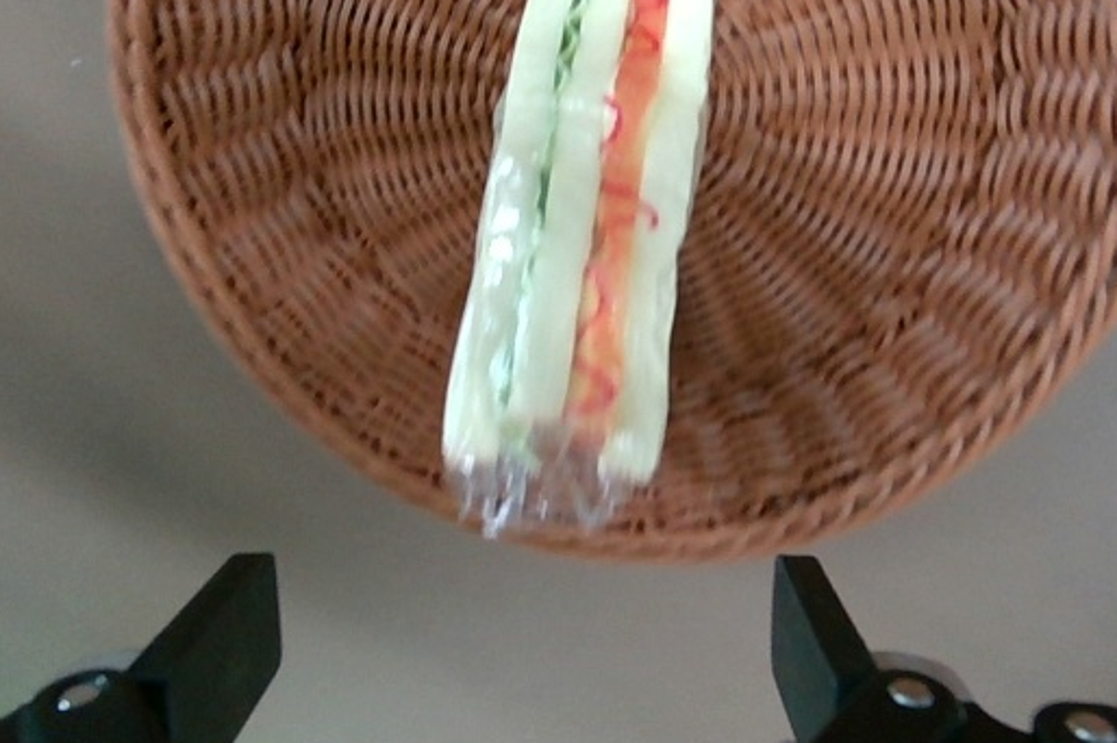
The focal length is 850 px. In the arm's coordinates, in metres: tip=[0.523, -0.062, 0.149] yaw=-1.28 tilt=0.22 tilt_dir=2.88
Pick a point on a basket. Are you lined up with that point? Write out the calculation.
Basket: pixel (915, 200)
Spot straight below the gripper: (551, 497)
Error right in the picture ≈ 0.101 m
Error up in the picture ≈ 0.042 m
Picture right, in the arm's axes = (cos(yaw), sin(yaw)) = (cos(-1.28), sin(-1.28)) = (0.287, -0.958)
Picture up, in the arm's axes = (-sin(yaw), cos(yaw)) = (0.958, 0.287)
Move = error right × picture right + error up × picture up = 0.101 × (0.287, -0.958) + 0.042 × (0.958, 0.287) = (0.069, -0.085) m
New position = tip + move = (0.523, -0.062) + (0.069, -0.085) = (0.592, -0.147) m
Distance to move = √(0.069² + (-0.085)²) = 0.109 m
Lined up (within 0.02 m)? 0.109 ≥ 0.02, so no
